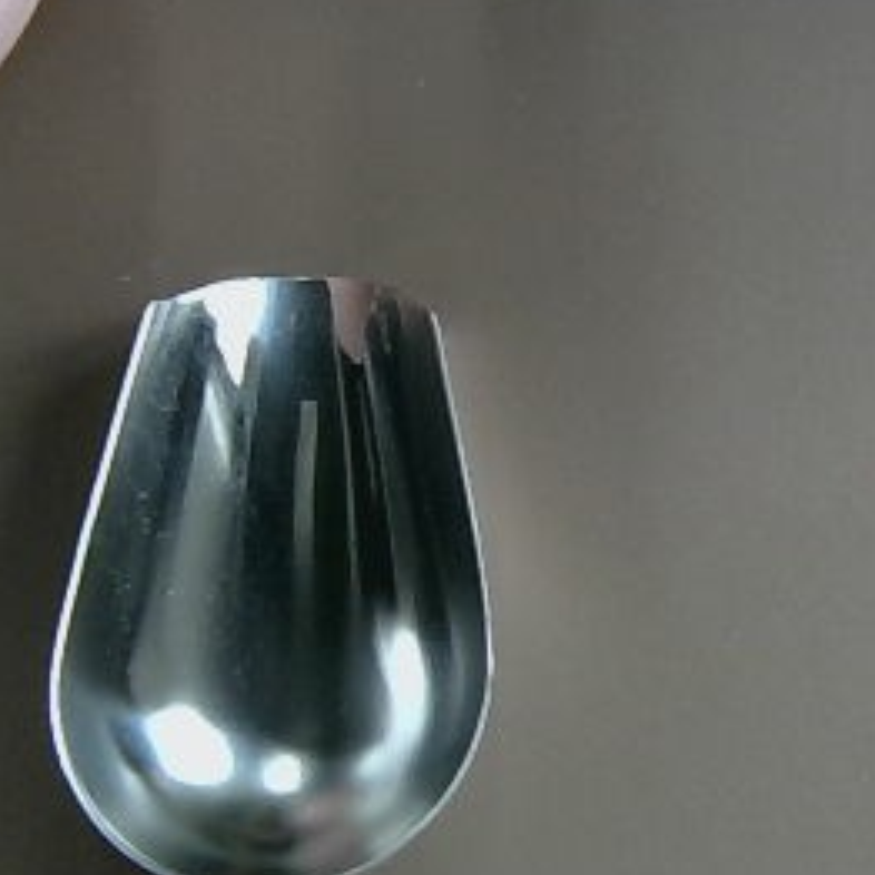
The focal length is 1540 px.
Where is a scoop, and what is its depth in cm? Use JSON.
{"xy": [278, 629], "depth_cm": 36.7}
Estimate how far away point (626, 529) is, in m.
0.394
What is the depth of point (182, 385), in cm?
37.1
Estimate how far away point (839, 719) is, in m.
0.394
